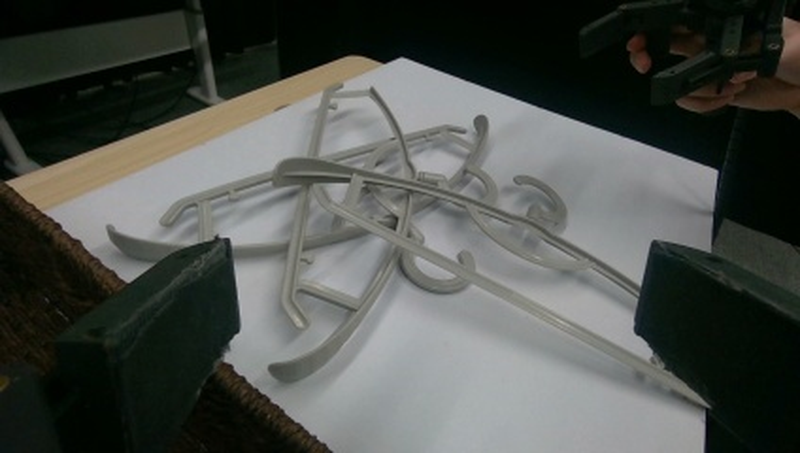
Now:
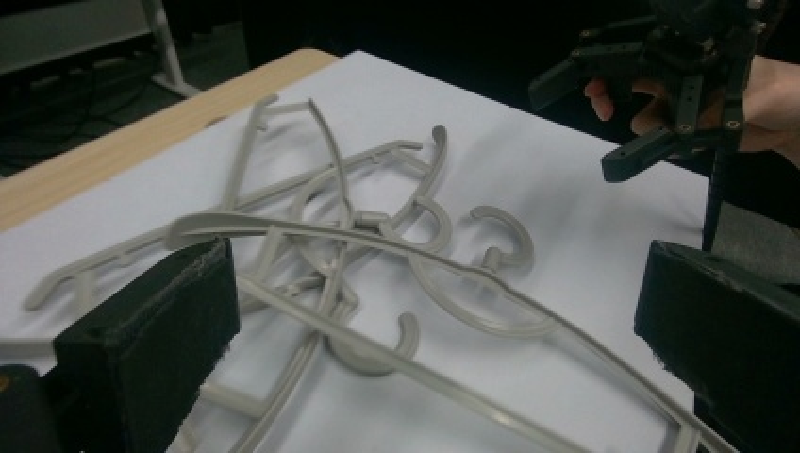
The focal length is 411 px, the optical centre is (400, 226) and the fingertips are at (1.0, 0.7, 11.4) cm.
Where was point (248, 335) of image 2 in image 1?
[334, 258]
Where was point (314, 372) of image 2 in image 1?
[392, 288]
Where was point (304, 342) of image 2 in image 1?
[382, 267]
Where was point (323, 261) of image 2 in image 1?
[396, 206]
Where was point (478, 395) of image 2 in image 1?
[534, 303]
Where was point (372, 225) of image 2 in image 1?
[433, 183]
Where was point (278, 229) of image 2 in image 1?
[359, 177]
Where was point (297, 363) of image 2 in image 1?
[379, 278]
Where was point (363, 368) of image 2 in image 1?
[432, 288]
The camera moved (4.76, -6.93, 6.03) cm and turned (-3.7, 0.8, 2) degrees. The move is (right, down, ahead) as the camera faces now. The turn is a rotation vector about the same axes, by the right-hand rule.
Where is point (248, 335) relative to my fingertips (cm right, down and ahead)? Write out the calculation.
Match in image 1: (334, 258)
Lens distortion: small
Without the rotation = (334, 258) rotated by (3.7, -0.8, -2) degrees = (329, 234)
Parallax in y = 234 - 335 = -101 px
Pixels from centre = 234 - 226 = 8 px
Depth = (focal length * move down - pixels from centre * move ahead) / parallax = (411 * (-6.93) - 8 * 6.03) / (-101) = (-2848.23 - 48.24) / (-101) = -2896.47 / (-101) = 28.7 cm
Right of the camera = (x - centre x) * depth / focal length = (248 - 400) * 28.7 / 411 = -10.6 cm
Down from the camera = (y - centre y) * depth / focal length = (335 - 226) * 28.7 / 411 = 7.6 cm
Offset = (right, down, depth) - fingertips = (-10.6, 7.6, 28.7) - (1.0, 0.7, 11.4) = (-11.6, 6.9, 17.3) cm
Between the fingers? no
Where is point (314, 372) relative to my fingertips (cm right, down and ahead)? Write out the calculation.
Match in image 1: (392, 288)
Lens distortion: small
Without the rotation = (392, 288) rotated by (3.7, -0.8, -2) degrees = (388, 261)
Parallax in y = 261 - 372 = -111 px
Pixels from centre = 261 - 226 = 35 px
Depth = (focal length * move down - pixels from centre * move ahead) / parallax = (411 * (-6.93) - 35 * 6.03) / (-111) = (-2848.23 - 211.05) / (-111) = -3059.28 / (-111) = 27.6 cm
Right of the camera = (x - centre x) * depth / focal length = (314 - 400) * 27.6 / 411 = -5.8 cm
Down from the camera = (y - centre y) * depth / focal length = (372 - 226) * 27.6 / 411 = 9.8 cm
Offset = (right, down, depth) - fingertips = (-5.8, 9.8, 27.6) - (1.0, 0.7, 11.4) = (-6.8, 9.1, 16.2) cm
Between the fingers? no
